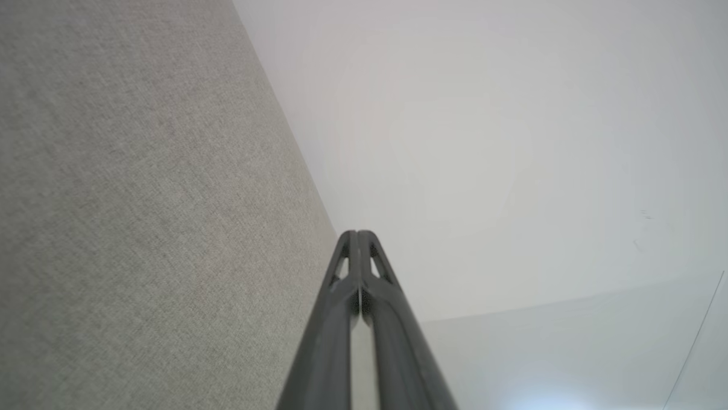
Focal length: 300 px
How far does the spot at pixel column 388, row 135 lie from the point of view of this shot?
Maybe 576 mm.

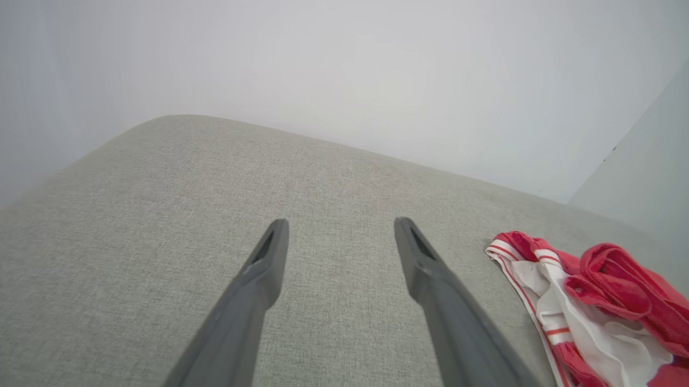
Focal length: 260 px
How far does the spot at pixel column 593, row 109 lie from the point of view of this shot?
Maybe 614 mm.

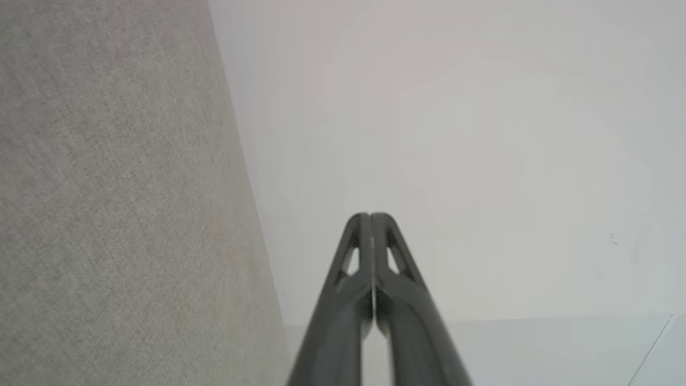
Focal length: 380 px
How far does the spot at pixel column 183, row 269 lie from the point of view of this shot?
Maybe 283 mm.

